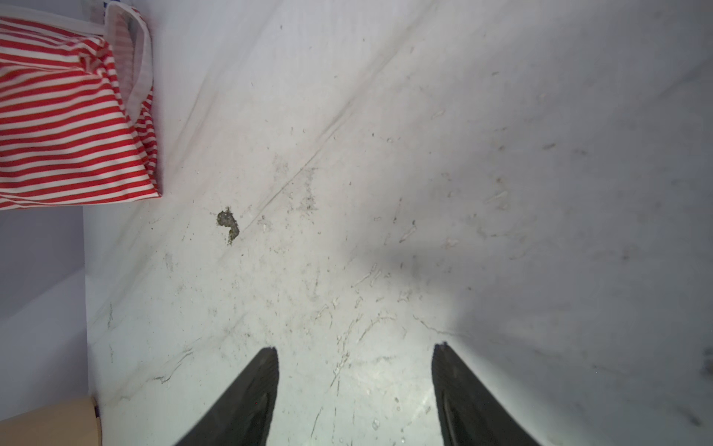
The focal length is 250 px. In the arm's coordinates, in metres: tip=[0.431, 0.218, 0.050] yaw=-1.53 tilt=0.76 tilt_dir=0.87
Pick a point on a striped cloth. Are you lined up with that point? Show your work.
Striped cloth: pixel (78, 155)
Spot straight below the gripper: (391, 332)
Offset right in the picture ≈ -0.336 m
Offset up in the picture ≈ 0.114 m
Picture right, in the arm's axes = (cos(yaw), sin(yaw)) = (cos(-1.53), sin(-1.53)) = (0.041, -0.999)
Picture up, in the arm's axes = (-sin(yaw), cos(yaw)) = (0.999, 0.041)
Move = offset right × picture right + offset up × picture up = -0.336 × (0.041, -0.999) + 0.114 × (0.999, 0.041) = (0.100, 0.340) m
Goal = tip + move = (0.431, 0.218) + (0.100, 0.340) = (0.531, 0.558) m
Length of the move = √(0.100² + 0.340²) = 0.354 m
Lined up (within 0.02 m)? 0.354 ≥ 0.02, so no
